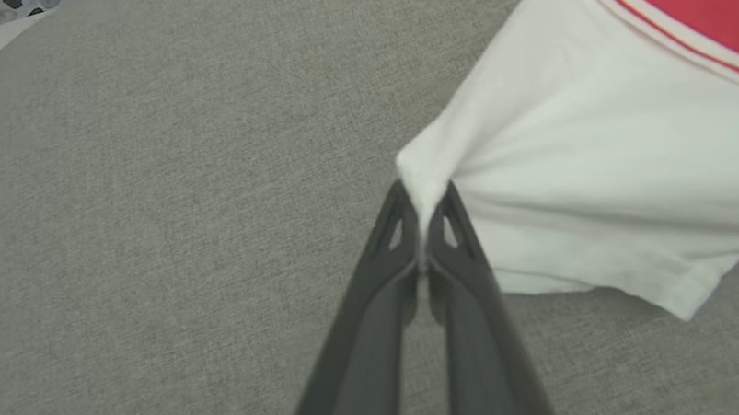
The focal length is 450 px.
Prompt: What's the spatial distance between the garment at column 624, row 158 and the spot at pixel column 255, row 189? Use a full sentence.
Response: The vector from the garment at column 624, row 158 to the spot at pixel column 255, row 189 has a length of 0.154 metres.

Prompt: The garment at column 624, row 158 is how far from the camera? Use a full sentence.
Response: The z-distance from the camera to the garment at column 624, row 158 is 0.118 metres.

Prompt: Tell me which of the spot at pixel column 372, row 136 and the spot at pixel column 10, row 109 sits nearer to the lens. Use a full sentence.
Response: Of the spot at pixel column 372, row 136 and the spot at pixel column 10, row 109, the shallower in depth is the spot at pixel column 372, row 136.

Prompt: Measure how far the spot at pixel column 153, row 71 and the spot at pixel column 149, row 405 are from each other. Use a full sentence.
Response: Measured in 3D, the distance from the spot at pixel column 153, row 71 to the spot at pixel column 149, row 405 is 0.169 metres.

